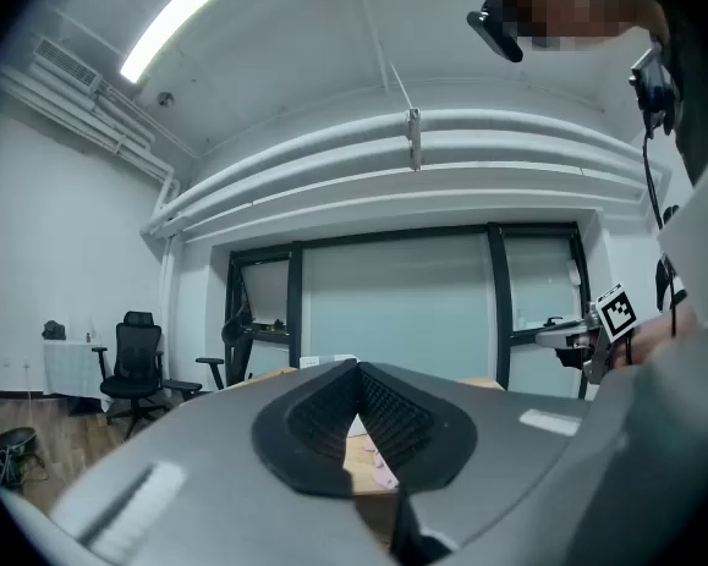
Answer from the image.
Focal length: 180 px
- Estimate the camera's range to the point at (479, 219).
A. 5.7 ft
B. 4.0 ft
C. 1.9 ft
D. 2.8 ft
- B.
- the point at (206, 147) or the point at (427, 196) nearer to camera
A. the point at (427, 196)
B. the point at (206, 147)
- A.
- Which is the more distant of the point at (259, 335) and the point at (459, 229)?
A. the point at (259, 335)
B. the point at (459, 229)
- A.
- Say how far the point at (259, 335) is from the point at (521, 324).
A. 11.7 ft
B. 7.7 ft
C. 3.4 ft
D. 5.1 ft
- B.
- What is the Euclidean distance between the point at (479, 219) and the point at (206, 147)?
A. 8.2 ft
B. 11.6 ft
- B.
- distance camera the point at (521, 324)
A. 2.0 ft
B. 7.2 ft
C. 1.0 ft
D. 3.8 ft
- D.
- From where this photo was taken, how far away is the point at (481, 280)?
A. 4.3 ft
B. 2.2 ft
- A.
